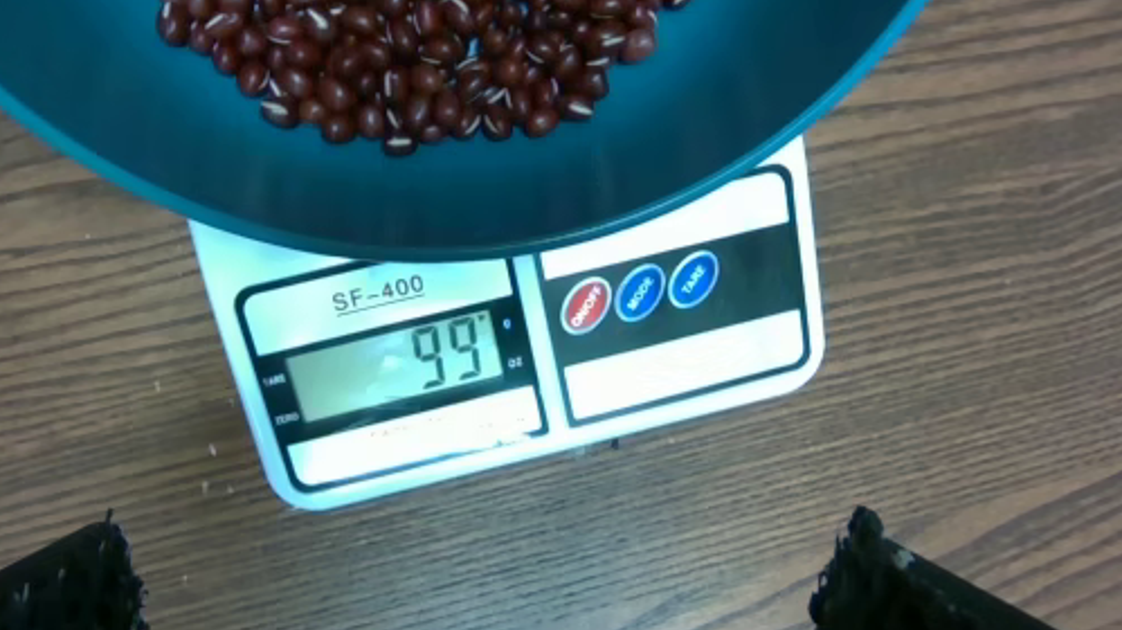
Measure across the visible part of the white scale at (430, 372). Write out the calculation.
Real size ≈ 15.3 cm
Opposite edges: (231, 370), (817, 289)
Size in pixels = √((817 − 231)² + (370 − 289)²) = 592 px
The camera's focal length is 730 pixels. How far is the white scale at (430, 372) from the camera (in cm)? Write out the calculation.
Distance from the camera = focal length × real size / size in pixels = 730 × 15.3 / 592 = 18.9 cm
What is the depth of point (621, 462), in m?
0.212
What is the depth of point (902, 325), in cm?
21.4
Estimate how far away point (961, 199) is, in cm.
21.2
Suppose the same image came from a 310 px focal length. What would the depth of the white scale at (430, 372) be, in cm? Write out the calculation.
Distance from the camera = focal length × real size / size in pixels = 310 × 15.3 / 592 = 8.0 cm
